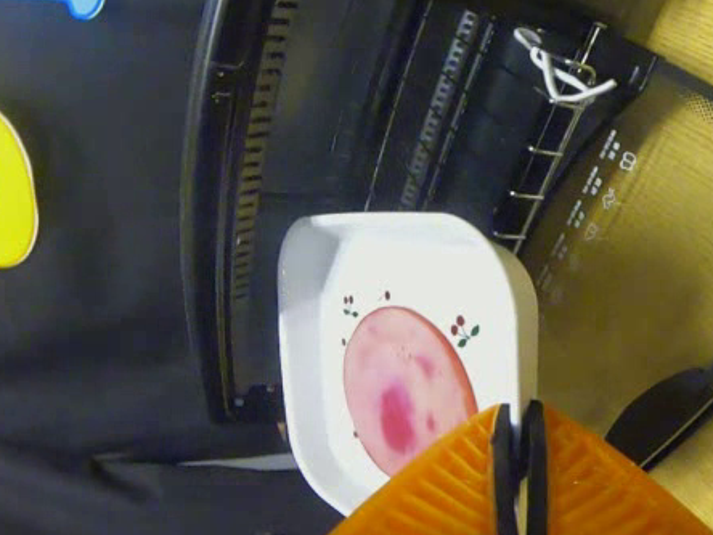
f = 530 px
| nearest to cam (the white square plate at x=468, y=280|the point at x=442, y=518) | the point at x=442, y=518 |
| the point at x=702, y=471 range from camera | 0.20 m |
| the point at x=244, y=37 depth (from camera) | 0.16 m |
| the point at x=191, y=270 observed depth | 0.22 m |
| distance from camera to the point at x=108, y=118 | 0.62 m |
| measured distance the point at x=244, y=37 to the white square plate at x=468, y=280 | 0.12 m |
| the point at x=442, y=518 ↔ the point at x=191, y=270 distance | 0.16 m |
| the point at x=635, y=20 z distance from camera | 0.20 m |
